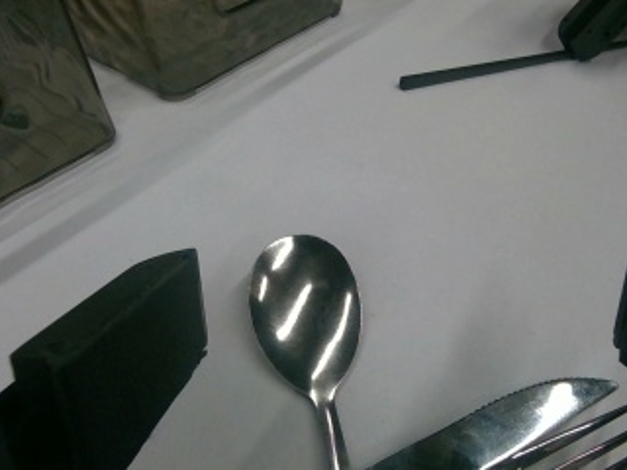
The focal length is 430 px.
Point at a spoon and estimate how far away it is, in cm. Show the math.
Location: (304, 308)
Edge pixels: (265, 352), (353, 352)
Span in the image = 353 - 265 = 88 px
Real span ≈ 2.7 cm
Distance = focal length * real span / span in the image = 430 * 2.7 / 88 = 13.2 cm
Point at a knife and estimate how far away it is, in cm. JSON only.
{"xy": [473, 445], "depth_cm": 11.9}
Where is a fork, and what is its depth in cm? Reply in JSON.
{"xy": [547, 445], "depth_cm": 12.2}
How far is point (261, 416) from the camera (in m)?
0.121
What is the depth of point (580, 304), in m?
0.161
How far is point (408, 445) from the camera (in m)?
0.121
